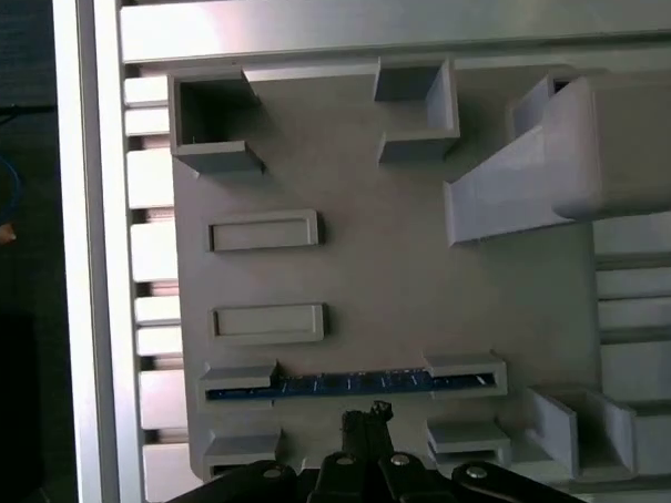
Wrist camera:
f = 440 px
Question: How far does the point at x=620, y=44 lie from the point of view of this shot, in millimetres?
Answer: The depth is 235 mm.

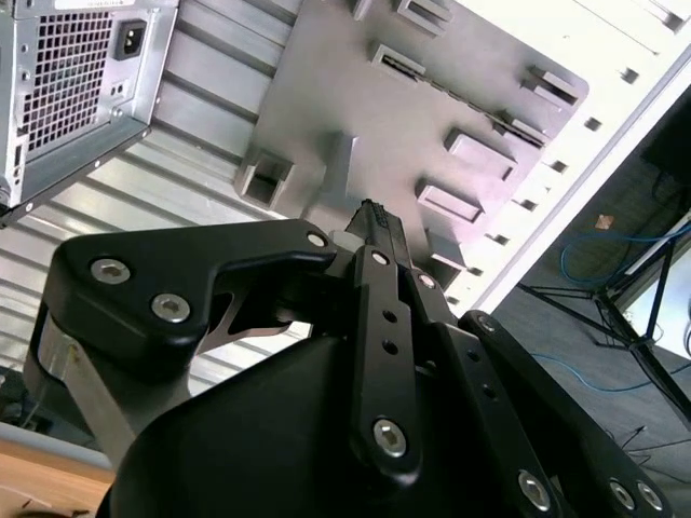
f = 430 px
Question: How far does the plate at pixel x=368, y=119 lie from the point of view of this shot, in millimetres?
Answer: The depth is 335 mm.

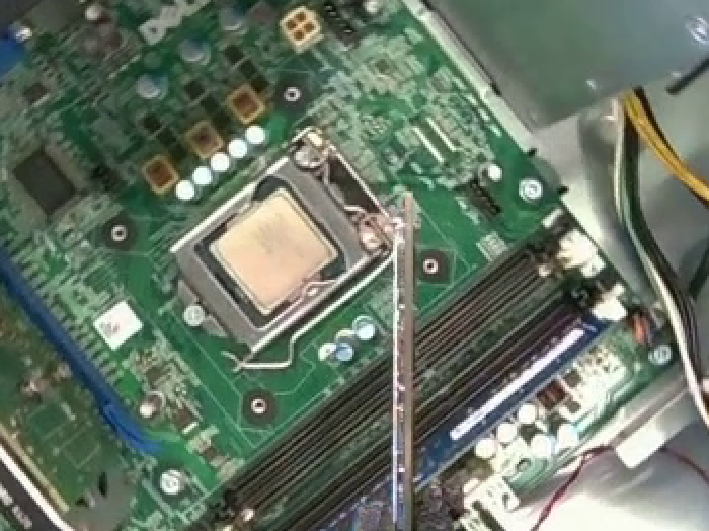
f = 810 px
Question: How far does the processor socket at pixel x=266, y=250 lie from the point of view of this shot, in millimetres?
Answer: The depth is 267 mm.

